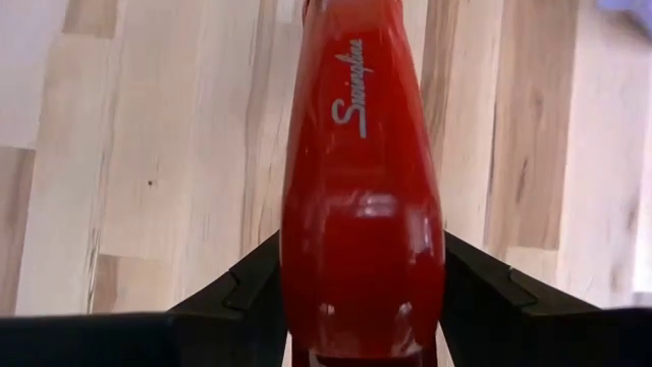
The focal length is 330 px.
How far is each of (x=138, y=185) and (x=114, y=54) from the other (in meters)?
0.081

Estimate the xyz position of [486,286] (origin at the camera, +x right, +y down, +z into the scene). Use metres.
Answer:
(0.032, 0.021, 0.067)

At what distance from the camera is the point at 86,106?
19.9 centimetres

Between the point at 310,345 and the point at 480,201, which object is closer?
the point at 310,345

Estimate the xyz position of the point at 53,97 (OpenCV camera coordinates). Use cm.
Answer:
(-17.0, -5.4, 20.0)

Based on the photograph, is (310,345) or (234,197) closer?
(310,345)

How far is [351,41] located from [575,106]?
0.186 m

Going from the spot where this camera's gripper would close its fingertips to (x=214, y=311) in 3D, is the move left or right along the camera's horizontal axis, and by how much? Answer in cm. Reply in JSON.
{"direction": "left", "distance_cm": 3.1}

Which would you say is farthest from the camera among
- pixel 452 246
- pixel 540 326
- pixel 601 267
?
pixel 601 267

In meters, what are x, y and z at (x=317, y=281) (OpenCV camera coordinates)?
(-0.002, 0.018, 0.061)

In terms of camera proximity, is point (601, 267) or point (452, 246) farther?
point (601, 267)

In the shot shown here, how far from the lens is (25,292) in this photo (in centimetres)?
19.8

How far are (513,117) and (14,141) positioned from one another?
30.3cm

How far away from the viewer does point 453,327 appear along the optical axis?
0.268ft

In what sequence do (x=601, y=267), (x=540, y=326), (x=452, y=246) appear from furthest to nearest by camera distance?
(x=601, y=267)
(x=452, y=246)
(x=540, y=326)

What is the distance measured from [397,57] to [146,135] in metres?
0.179

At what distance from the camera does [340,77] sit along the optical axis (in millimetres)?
68

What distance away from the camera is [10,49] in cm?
20.1

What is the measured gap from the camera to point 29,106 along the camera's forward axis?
200 millimetres

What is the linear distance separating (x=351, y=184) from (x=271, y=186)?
140mm

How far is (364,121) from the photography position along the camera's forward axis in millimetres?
65

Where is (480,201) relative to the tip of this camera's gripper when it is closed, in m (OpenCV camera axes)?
(0.078, -0.009, 0.083)

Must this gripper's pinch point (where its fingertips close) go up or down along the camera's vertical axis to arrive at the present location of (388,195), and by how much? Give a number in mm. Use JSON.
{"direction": "up", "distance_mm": 17}

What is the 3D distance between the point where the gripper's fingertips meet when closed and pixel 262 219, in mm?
100

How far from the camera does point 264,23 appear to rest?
0.650ft

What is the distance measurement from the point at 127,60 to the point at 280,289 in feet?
0.638

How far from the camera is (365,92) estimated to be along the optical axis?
67mm
